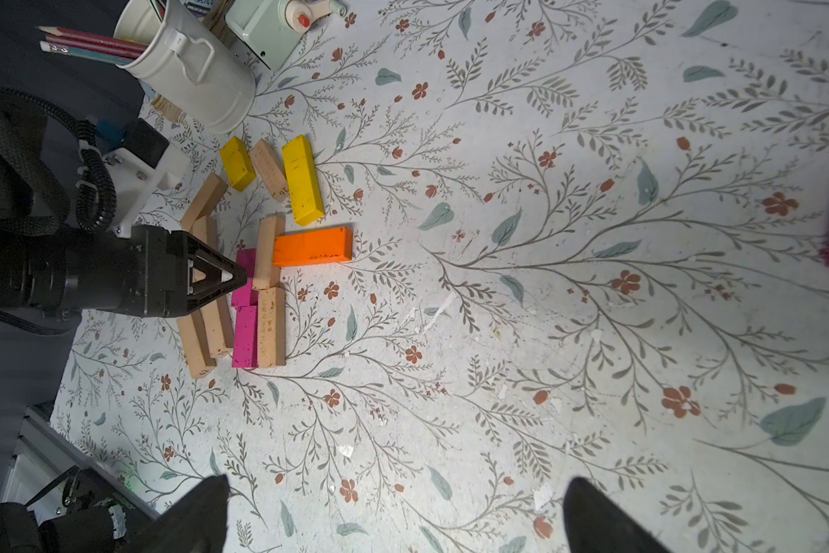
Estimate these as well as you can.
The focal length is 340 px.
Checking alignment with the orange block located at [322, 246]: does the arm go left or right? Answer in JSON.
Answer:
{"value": "left"}
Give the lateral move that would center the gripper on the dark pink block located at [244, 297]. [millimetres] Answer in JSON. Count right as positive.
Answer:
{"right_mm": -167}
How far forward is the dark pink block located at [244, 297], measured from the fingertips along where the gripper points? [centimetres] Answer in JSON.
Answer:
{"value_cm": 26.9}
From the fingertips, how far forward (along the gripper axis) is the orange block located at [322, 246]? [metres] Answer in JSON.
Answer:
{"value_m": 0.259}
